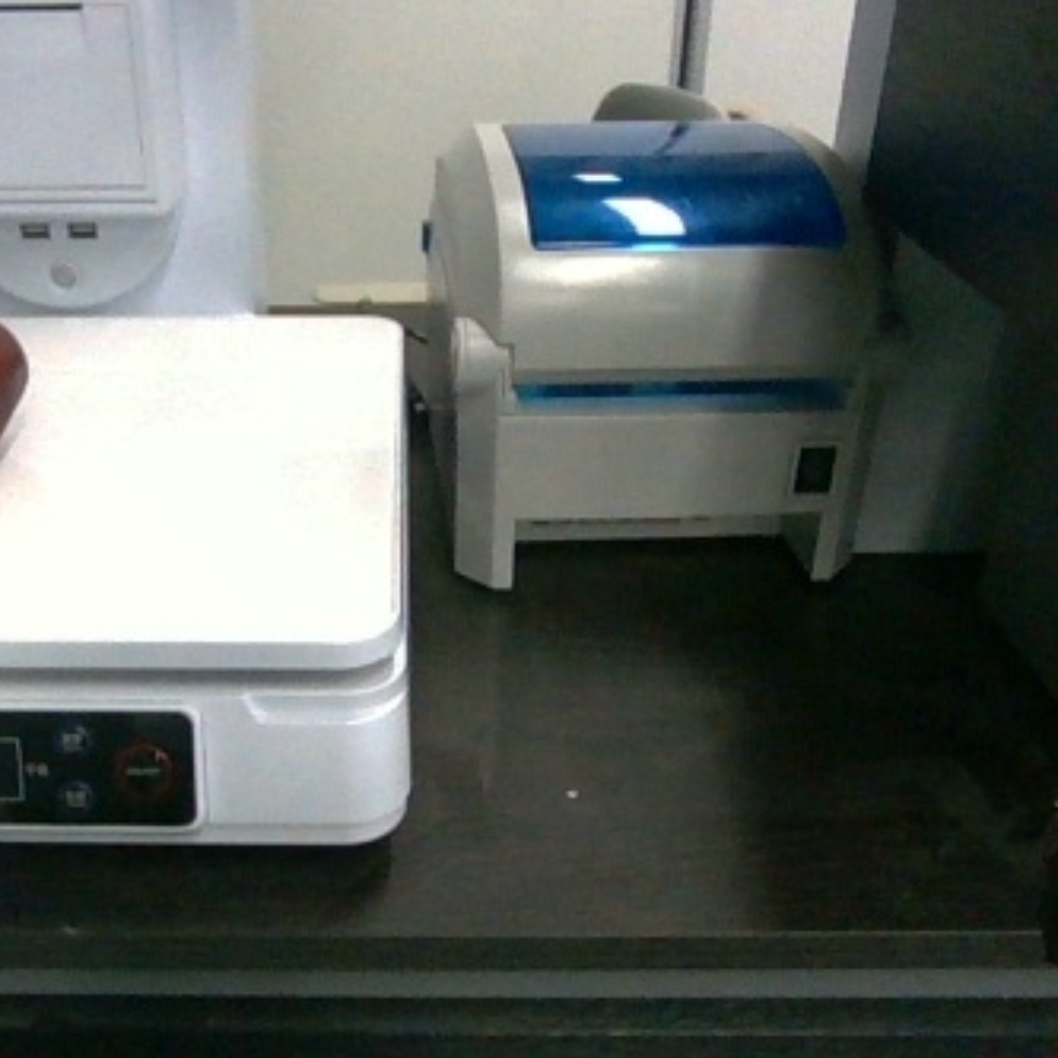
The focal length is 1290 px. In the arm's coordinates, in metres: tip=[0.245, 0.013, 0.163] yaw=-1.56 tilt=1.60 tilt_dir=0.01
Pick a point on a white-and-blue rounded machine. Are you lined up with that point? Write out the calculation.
White-and-blue rounded machine: at (659, 335)
Going straight down, the gripper lands: below the image
Error right in the image: about 0.095 m
Error up in the image: about 0.412 m
Image right, in the arm's axes = (cos(yaw), sin(yaw)) = (cos(-1.56), sin(-1.56)) = (0.011, -1.000)
Image up, in the arm's axes = (-sin(yaw), cos(yaw)) = (1.000, 0.011)
Move = error right * image right + error up * image up = 0.095 * (0.011, -1.000) + 0.412 * (1.000, 0.011) = (0.413, -0.090) m
Target = tip + move = (0.245, 0.013) + (0.413, -0.090) = (0.658, -0.077) m
Distance to move = sqrt(0.413^2 + (-0.090)^2) = 0.423 m
Lined up (within 0.02 m)? 0.423 >= 0.02, so no
